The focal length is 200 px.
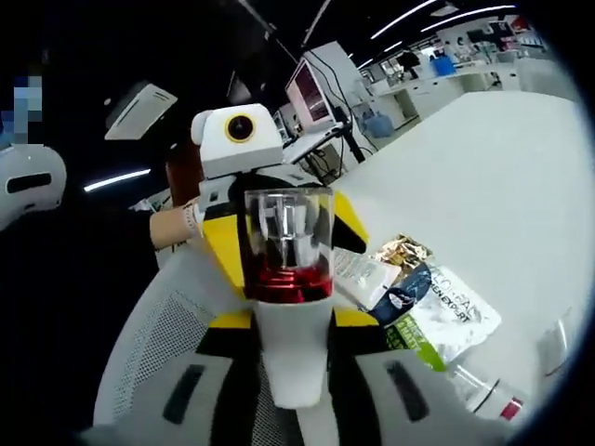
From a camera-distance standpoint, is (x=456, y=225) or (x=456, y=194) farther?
(x=456, y=194)

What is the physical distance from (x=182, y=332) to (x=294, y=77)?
0.786 m

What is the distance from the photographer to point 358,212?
1.174ft

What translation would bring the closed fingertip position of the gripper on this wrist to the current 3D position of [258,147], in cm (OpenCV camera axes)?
(-4.4, -12.4, 3.8)

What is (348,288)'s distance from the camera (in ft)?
0.698

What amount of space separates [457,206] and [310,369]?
268 millimetres

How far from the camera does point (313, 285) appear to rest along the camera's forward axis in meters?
0.078

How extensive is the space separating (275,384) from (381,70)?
6.181 m

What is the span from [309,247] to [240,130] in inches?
5.09

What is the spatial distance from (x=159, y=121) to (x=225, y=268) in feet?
12.730

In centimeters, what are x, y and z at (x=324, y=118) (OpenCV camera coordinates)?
(9.3, -33.0, 55.3)

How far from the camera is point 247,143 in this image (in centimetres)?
16.0

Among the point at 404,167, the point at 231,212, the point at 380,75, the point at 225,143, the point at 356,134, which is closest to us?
the point at 231,212

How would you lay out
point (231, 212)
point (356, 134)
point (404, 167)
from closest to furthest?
1. point (231, 212)
2. point (404, 167)
3. point (356, 134)

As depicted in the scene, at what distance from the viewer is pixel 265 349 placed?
8.3 centimetres

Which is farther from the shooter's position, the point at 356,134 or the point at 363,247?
the point at 356,134

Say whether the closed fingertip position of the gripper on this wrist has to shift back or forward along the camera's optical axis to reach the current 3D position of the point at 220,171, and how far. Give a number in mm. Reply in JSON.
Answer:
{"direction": "forward", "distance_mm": 35}

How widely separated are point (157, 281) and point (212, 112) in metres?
0.222

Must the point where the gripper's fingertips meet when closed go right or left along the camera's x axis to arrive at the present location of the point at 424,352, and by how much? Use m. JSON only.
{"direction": "right", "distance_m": 0.094}

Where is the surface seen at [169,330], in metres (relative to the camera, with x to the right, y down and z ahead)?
(-0.153, 0.131, 0.175)

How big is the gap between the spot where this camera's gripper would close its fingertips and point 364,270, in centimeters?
11.4

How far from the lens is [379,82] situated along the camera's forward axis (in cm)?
265.9

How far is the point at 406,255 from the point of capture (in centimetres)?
20.8

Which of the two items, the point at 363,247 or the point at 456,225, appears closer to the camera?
the point at 363,247

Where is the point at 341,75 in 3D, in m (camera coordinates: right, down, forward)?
(1.034, -3.306, 3.399)

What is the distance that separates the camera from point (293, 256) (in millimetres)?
78

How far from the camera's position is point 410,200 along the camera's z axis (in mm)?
285
